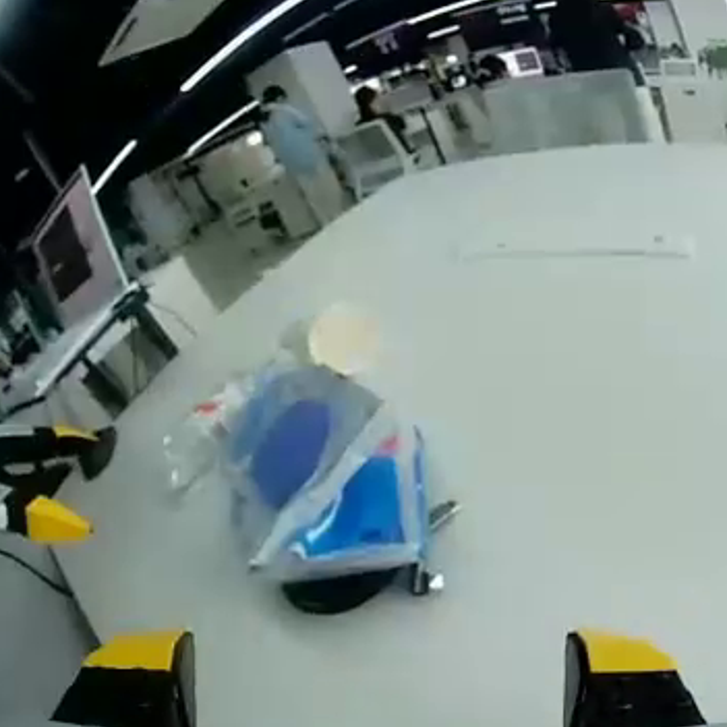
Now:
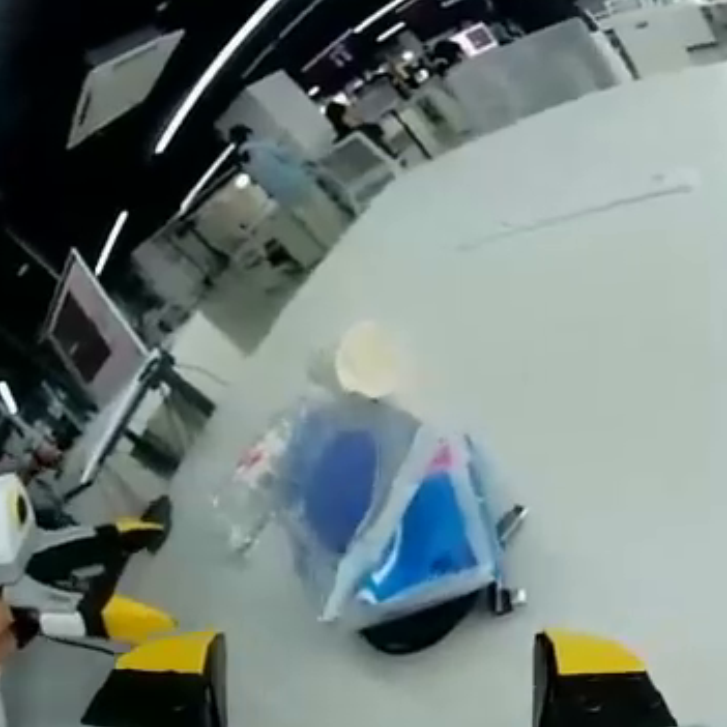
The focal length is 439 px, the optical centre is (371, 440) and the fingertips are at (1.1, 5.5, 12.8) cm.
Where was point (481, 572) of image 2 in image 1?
[407, 551]
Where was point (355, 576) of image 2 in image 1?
[292, 529]
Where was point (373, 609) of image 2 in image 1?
[301, 565]
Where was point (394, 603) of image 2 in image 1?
[322, 562]
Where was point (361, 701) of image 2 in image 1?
[271, 653]
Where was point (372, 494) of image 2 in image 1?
[320, 461]
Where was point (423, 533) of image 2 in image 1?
[360, 506]
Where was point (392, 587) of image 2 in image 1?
[323, 546]
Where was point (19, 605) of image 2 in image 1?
out of view
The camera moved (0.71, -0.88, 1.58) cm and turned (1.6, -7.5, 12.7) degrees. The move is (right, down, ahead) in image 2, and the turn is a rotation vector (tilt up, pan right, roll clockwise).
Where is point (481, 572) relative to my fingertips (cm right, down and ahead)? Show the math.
Same point in image 1: (407, 551)
Lens distortion: too large to triangulate
Estimated depth ≈ 19.2 cm
Right of the camera ≈ 5.1 cm
Down from the camera ≈ 6.1 cm
Offset = (right, down, depth) - fingertips = (5.1, 6.1, 19.2) - (1.1, 5.5, 12.8) = (4.0, 0.6, 6.4) cm
If I closed now, would that point be between the fingertips? no
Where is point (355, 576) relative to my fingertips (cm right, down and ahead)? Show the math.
Same point in image 1: (292, 529)
Lens distortion: too large to triangulate
Estimated depth ≈ 19.7 cm
Right of the camera ≈ -0.8 cm
Down from the camera ≈ 6.4 cm
Offset = (right, down, depth) - fingertips = (-0.8, 6.4, 19.7) - (1.1, 5.5, 12.8) = (-1.9, 0.9, 6.9) cm
If I closed now, would that point be between the fingertips? no
